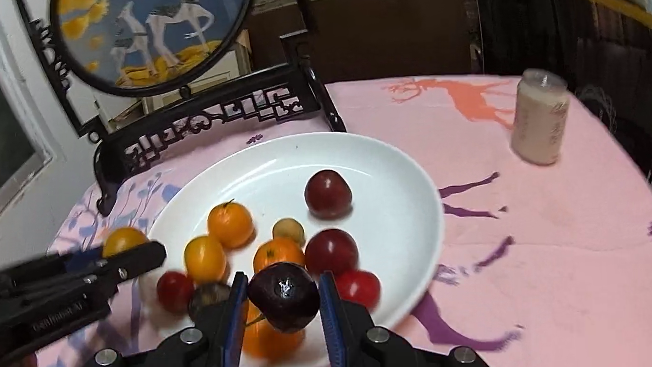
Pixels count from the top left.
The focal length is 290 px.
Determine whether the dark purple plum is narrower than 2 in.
yep
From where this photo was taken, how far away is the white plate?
The camera is 10.2 in from the white plate.
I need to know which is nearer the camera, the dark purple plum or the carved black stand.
The dark purple plum, by the look of it.
